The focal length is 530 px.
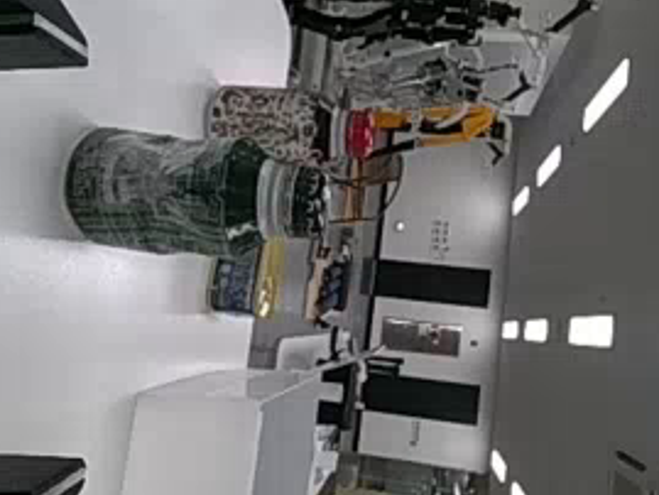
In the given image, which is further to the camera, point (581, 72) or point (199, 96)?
point (581, 72)

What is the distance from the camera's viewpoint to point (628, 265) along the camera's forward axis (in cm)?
444.9

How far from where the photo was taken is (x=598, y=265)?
204.84 inches

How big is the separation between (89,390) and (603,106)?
632.5 cm

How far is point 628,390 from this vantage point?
411.1 cm

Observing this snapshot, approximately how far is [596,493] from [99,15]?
5.356m

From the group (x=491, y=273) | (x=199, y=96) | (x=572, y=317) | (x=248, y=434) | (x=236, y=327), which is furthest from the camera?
(x=491, y=273)

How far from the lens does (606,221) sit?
515.4cm

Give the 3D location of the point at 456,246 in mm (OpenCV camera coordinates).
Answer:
(2475, -18, 10248)

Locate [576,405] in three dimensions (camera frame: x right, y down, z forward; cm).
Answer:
(255.2, 163.5, 533.4)

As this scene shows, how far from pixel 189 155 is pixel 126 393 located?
7.18 inches

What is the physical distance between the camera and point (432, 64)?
13.147 ft

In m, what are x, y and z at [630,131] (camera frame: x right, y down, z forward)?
(2.786, -1.077, 4.831)

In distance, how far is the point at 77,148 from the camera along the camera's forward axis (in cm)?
27.9

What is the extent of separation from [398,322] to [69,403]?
10485 millimetres

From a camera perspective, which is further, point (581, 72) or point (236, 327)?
point (581, 72)

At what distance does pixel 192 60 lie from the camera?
41.4 centimetres

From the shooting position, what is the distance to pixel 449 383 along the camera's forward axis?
400.02 inches

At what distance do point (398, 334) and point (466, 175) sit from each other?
11.252ft

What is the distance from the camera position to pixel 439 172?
34.524ft

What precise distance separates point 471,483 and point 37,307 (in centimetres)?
1093.1

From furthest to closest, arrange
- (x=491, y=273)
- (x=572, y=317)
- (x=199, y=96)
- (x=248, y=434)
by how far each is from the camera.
(x=491, y=273), (x=572, y=317), (x=199, y=96), (x=248, y=434)

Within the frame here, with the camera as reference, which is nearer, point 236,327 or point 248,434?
point 248,434
